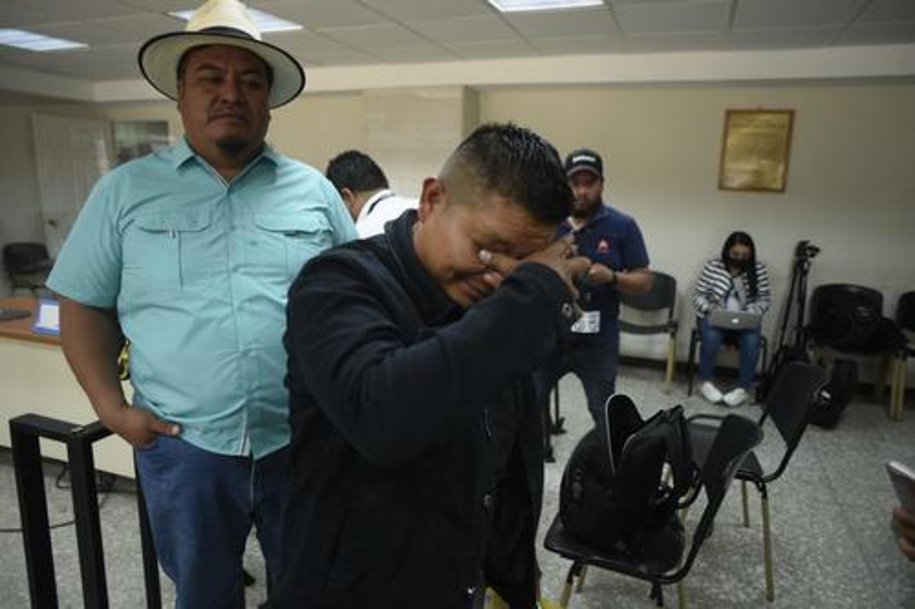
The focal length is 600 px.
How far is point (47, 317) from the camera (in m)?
2.713
